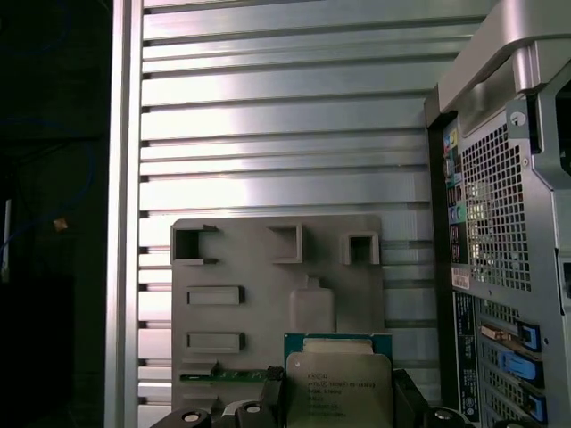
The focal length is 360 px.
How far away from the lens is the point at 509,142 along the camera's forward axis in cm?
22.9

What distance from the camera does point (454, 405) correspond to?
32.2 centimetres

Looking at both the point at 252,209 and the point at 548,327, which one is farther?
the point at 252,209

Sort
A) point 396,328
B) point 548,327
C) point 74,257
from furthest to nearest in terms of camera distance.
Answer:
point 74,257
point 396,328
point 548,327

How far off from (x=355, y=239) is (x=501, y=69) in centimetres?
17.8

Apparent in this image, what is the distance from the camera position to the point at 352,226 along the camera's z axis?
14.19 inches

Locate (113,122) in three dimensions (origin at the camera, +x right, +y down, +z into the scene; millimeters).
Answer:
(-193, -109, 397)

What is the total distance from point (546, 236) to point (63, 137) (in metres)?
1.503

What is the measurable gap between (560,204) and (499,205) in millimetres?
54

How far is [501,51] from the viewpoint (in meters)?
0.215

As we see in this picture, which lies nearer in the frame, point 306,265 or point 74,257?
point 306,265

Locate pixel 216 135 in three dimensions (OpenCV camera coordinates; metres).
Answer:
(-0.074, -0.091, 0.386)

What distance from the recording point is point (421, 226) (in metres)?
0.358

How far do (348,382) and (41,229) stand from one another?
1.446 m

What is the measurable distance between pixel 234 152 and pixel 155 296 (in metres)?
0.177

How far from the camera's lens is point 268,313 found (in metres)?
0.360

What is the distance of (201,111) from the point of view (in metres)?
0.390

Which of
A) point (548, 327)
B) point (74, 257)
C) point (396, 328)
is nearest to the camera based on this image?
point (548, 327)

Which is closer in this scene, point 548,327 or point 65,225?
point 548,327

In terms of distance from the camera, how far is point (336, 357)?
14.2 cm

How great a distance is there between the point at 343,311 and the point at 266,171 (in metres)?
0.166

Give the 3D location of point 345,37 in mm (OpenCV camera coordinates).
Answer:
(66, -196, 378)

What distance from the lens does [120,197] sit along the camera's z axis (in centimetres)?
38.9
